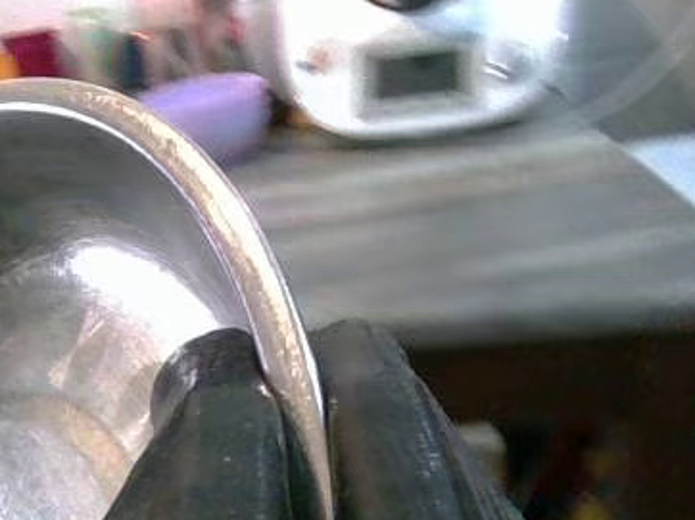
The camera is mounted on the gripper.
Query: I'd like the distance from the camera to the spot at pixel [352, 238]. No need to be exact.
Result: Approx. 22 inches.
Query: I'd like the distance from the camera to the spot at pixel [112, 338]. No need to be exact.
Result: Approx. 5 inches.
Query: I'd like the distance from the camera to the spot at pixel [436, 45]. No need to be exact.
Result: Approx. 32 inches.
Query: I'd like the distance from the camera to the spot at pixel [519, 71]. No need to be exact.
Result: Approx. 31 inches.
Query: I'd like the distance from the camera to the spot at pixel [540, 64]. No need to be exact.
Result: Approx. 31 inches.
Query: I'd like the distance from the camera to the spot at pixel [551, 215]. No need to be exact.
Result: Approx. 23 inches.
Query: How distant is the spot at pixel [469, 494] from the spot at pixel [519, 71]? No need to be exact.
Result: Approx. 30 inches.
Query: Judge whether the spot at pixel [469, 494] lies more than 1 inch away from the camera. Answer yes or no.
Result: Yes.
